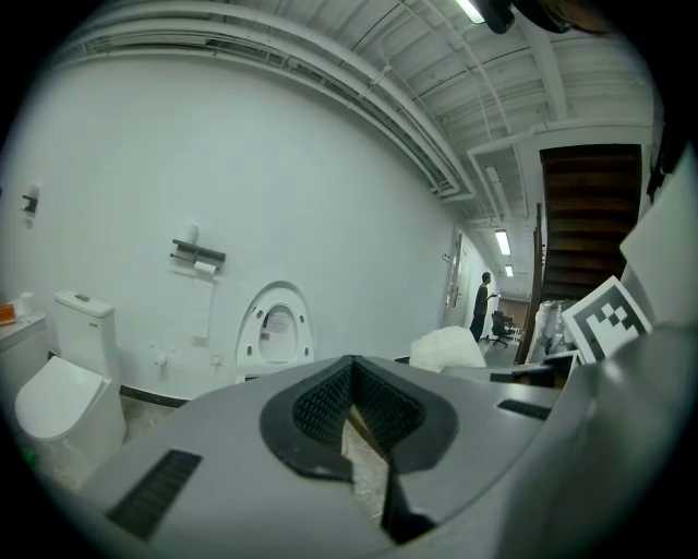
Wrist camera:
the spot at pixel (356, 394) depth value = 9.8 cm
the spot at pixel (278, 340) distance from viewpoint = 81.5 cm
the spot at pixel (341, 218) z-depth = 121.4 cm
